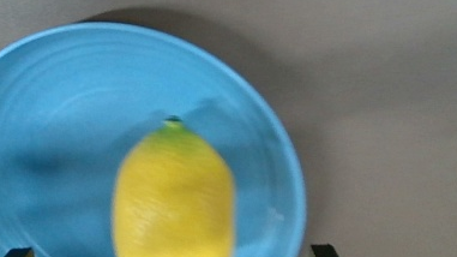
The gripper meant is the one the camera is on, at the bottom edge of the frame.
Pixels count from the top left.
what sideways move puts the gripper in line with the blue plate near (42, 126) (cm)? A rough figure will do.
Maybe 8 cm to the left.
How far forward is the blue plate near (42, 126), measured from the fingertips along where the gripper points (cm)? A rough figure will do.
The blue plate near (42, 126) is 11 cm ahead.
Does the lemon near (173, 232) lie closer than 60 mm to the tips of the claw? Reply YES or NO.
YES
